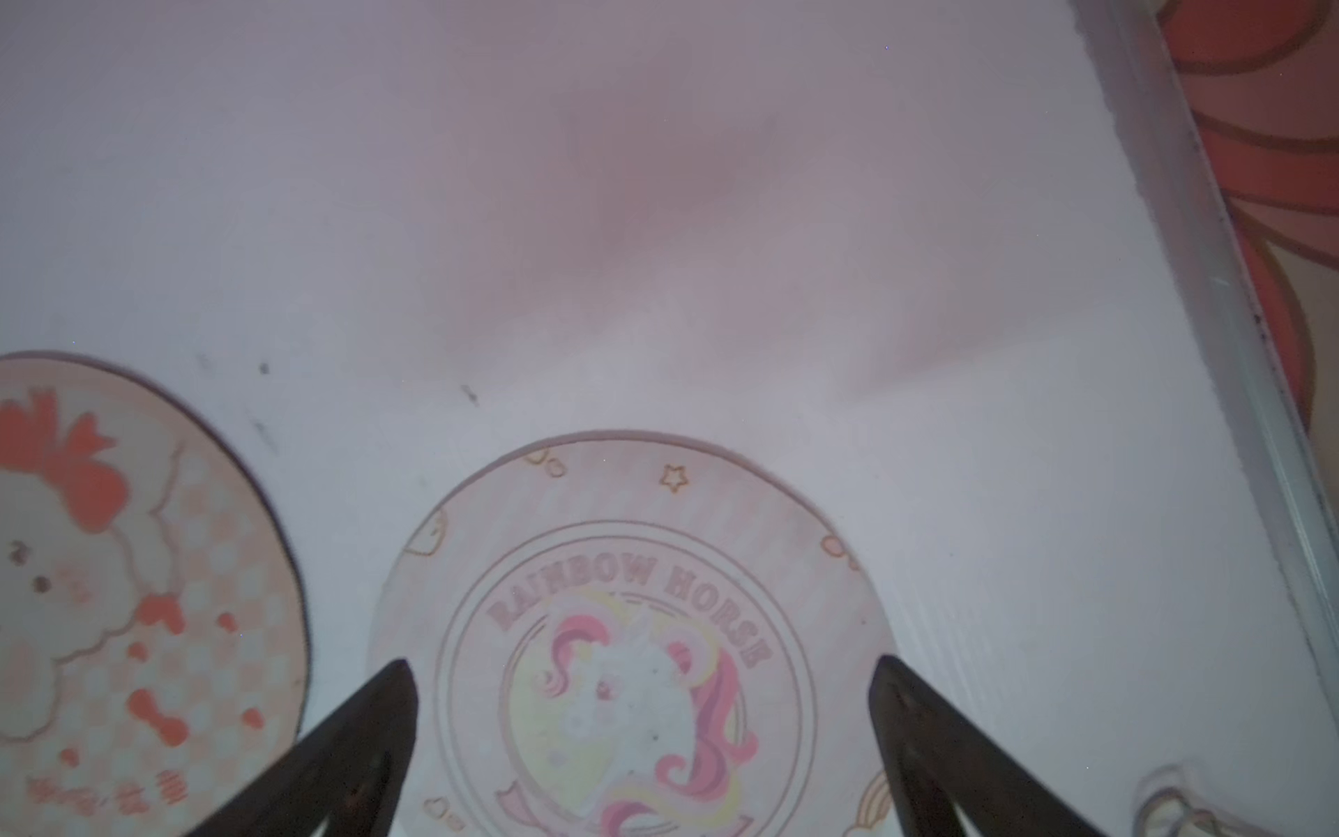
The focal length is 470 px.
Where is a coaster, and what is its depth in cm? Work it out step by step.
Pixel: (634, 620)
Edge pixels: (373, 635), (890, 635)
Apparent span = 890 - 373 = 517 px
Actual span ≈ 17.3 cm
Distance = focal length * actual span / apparent span = 470 * 17.3 / 517 = 15.7 cm
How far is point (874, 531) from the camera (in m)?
0.146
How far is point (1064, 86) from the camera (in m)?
0.131
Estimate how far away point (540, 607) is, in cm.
15.7
